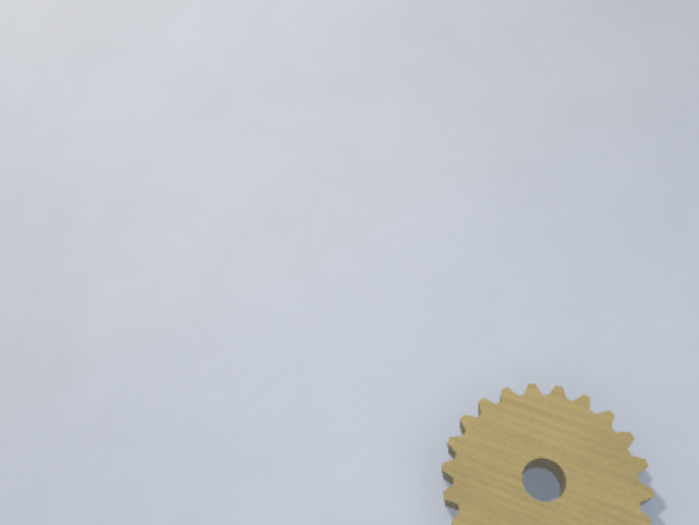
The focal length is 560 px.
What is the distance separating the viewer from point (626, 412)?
168mm

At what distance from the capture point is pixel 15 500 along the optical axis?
0.621ft

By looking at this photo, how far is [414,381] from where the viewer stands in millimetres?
186

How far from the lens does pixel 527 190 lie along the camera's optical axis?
22.1 centimetres

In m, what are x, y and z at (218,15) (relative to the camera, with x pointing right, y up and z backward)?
(-0.072, 0.135, -0.323)

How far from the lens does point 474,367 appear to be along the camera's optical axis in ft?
0.606

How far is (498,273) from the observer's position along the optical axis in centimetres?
20.3

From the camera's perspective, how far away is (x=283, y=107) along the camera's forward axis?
10.74 inches

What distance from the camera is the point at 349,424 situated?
182 mm

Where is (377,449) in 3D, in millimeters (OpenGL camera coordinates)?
(9, -60, -176)

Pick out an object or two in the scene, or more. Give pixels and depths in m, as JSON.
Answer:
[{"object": "gear", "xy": [581, 477], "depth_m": 0.149}]

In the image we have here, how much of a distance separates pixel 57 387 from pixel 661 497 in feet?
0.684
